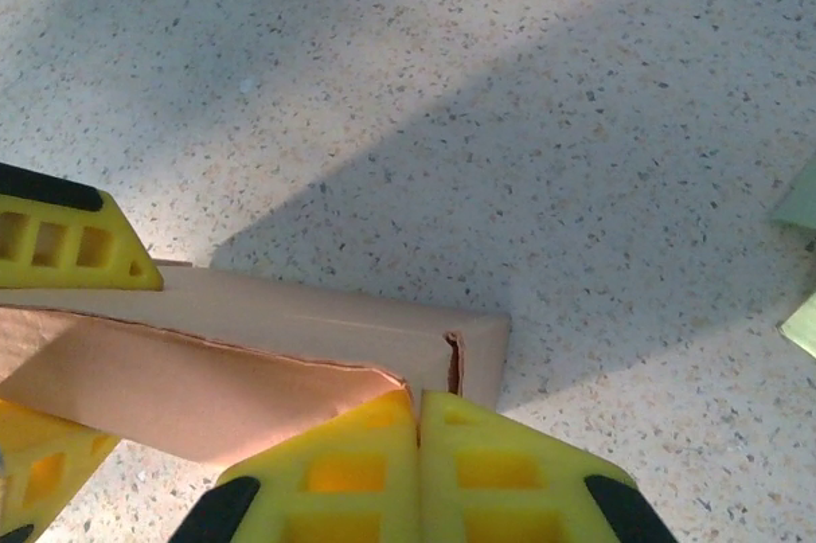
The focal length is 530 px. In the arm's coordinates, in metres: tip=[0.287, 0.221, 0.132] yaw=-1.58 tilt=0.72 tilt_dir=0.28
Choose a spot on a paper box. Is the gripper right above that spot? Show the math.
Paper box: at (209, 368)
Where the gripper would land: (491, 381)
Error right in the picture ≈ -0.046 m
Error up in the picture ≈ 0.009 m
Picture right, in the arm's axes = (cos(yaw), sin(yaw)) = (cos(-1.58), sin(-1.58)) = (-0.009, -1.000)
Picture up, in the arm's axes = (-sin(yaw), cos(yaw)) = (1.000, -0.009)
Move = error right * picture right + error up * picture up = -0.046 * (-0.009, -1.000) + 0.009 * (1.000, -0.009) = (0.009, 0.046) m
Goal = tip + move = (0.287, 0.221) + (0.009, 0.046) = (0.296, 0.267) m
Length of the move = sqrt(0.009^2 + 0.046^2) = 0.047 m
Lined up (within 0.02 m)? 0.047 >= 0.02, so no
